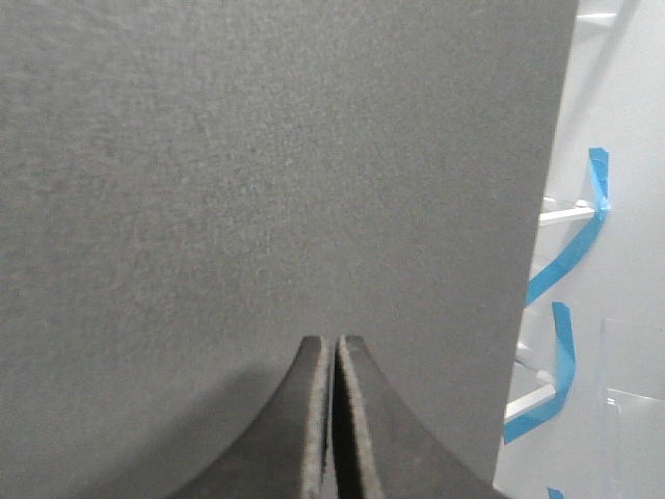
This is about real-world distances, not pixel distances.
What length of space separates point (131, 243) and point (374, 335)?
83 mm

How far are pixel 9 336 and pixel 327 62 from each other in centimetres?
10.1

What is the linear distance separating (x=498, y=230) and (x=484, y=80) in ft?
0.222

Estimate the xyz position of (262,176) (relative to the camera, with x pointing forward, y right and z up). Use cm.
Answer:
(13.4, -1.9, 1.4)

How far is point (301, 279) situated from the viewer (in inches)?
6.03

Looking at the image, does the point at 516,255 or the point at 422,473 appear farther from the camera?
the point at 516,255

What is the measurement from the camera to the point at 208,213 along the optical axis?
0.414 feet

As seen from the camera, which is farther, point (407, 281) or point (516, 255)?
point (516, 255)

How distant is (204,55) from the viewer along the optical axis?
0.117 m

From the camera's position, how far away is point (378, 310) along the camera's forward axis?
185mm

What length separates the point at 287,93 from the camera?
0.135 metres

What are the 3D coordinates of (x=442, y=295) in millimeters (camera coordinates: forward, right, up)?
(211, 45, -27)

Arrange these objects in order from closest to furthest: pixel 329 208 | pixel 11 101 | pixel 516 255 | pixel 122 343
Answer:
pixel 11 101
pixel 122 343
pixel 329 208
pixel 516 255

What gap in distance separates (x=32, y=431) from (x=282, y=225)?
2.98 inches

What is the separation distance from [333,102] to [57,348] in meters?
0.093

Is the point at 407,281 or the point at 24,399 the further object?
the point at 407,281

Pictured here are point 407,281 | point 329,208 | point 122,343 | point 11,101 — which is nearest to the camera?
point 11,101

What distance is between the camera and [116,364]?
12.2 cm

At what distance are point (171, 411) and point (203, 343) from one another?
0.020 metres

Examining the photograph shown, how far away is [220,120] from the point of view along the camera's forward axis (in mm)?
124

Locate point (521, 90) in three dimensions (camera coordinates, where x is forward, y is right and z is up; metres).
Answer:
(0.214, 0.078, 0.057)

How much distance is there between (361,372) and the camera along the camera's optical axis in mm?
94

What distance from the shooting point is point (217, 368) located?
0.142 metres
